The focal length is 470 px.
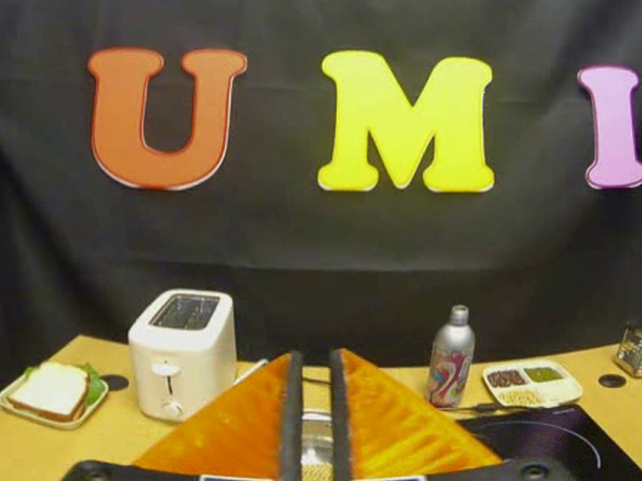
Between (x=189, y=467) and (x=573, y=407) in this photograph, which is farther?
(x=573, y=407)

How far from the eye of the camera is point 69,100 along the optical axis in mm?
763

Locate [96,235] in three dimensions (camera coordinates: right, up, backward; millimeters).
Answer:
(-435, -5, -821)

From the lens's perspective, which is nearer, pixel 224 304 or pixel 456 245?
pixel 224 304

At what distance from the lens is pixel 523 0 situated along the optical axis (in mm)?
785

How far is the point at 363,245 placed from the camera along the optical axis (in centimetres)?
87.3

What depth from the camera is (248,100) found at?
31.88 inches

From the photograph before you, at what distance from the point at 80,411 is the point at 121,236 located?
410 mm

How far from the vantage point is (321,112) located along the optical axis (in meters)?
0.822

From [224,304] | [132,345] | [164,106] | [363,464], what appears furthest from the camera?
[164,106]

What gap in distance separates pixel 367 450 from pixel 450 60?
0.882m

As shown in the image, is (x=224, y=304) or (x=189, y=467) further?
(x=224, y=304)

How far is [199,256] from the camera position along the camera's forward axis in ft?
2.818

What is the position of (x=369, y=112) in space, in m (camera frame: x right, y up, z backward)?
(0.091, 0.272, -0.827)

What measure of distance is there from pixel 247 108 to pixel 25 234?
21.30 inches

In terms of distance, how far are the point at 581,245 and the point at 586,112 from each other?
1.050 ft

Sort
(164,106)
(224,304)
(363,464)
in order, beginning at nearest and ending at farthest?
(363,464)
(224,304)
(164,106)

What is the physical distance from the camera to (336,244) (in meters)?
0.872

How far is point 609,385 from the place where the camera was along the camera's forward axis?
2.066 feet

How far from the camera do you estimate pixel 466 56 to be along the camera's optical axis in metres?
0.810

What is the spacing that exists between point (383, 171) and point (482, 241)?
0.253 metres

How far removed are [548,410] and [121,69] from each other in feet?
3.256

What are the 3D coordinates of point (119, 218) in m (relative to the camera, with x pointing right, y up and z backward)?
(-0.387, 0.036, -0.824)
